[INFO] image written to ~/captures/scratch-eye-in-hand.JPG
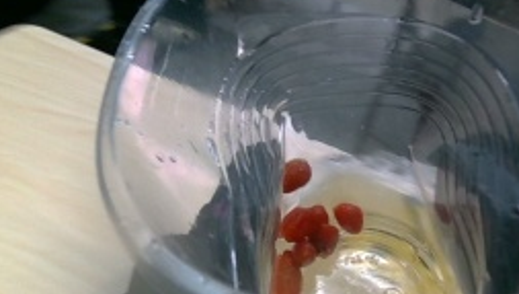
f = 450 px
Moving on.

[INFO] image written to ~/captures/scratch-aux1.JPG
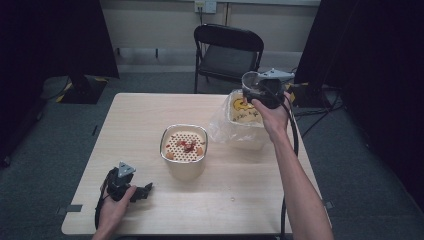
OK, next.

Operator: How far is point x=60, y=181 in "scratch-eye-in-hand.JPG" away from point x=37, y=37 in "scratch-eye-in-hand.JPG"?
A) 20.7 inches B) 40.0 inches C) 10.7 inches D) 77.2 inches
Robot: C
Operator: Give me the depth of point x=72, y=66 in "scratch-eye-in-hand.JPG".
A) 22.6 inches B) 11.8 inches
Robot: A
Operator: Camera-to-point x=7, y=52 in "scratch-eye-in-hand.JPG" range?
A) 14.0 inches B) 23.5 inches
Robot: B
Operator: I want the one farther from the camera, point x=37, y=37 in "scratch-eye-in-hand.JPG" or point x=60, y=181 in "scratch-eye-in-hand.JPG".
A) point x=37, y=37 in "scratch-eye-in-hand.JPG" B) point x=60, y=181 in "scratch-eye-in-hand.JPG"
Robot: A
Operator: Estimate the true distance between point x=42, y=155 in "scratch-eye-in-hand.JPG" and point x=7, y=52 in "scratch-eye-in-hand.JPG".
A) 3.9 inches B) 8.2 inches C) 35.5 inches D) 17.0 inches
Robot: B
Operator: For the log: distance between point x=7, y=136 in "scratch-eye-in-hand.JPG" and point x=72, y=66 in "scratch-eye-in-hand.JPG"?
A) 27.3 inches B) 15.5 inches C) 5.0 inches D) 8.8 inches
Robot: C
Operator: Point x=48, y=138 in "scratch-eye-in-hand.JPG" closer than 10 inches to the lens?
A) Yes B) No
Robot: B
